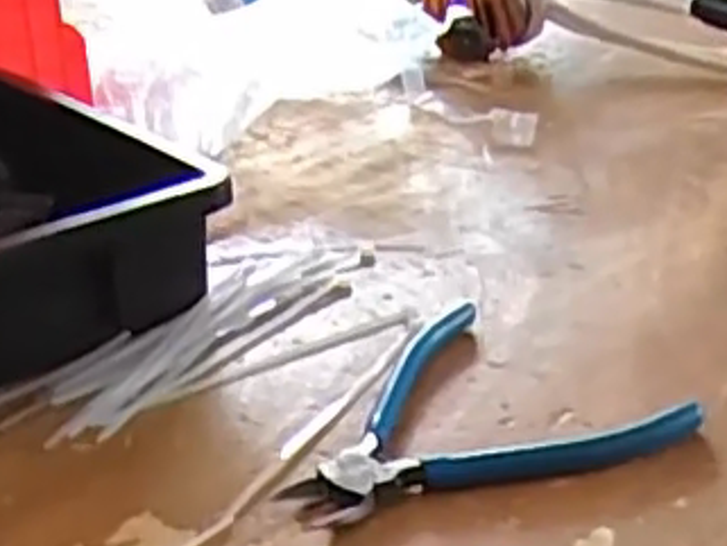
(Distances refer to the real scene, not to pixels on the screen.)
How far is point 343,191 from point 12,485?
0.29 meters

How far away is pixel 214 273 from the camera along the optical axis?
57.9 centimetres

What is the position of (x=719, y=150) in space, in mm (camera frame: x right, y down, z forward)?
(198, -68, 698)

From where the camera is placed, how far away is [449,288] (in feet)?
1.85

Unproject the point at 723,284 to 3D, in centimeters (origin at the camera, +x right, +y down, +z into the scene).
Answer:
(15.9, 0.5, 55.4)

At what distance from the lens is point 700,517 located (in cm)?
40.8

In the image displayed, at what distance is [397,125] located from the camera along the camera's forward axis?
76.5 centimetres

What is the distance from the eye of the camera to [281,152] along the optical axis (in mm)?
727

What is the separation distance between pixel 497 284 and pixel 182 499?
19.8cm

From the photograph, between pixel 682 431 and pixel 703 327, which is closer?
pixel 682 431

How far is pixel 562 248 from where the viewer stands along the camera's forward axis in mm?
596

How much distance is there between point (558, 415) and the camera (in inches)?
18.32

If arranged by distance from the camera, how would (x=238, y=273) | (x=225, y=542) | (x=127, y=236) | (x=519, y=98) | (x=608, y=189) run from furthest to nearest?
(x=519, y=98), (x=608, y=189), (x=238, y=273), (x=127, y=236), (x=225, y=542)

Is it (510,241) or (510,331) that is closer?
(510,331)

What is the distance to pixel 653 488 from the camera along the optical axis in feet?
1.38

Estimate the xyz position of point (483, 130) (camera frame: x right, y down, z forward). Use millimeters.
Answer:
(70, -83, 728)

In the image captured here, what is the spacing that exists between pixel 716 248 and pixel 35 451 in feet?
1.06

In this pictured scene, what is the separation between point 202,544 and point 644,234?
28.9 centimetres

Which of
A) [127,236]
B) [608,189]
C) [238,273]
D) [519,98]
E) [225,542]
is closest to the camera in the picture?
[225,542]

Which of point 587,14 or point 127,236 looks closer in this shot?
point 127,236

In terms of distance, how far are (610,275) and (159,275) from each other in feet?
0.66

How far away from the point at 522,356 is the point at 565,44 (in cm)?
41.1

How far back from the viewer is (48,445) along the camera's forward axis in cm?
46.3
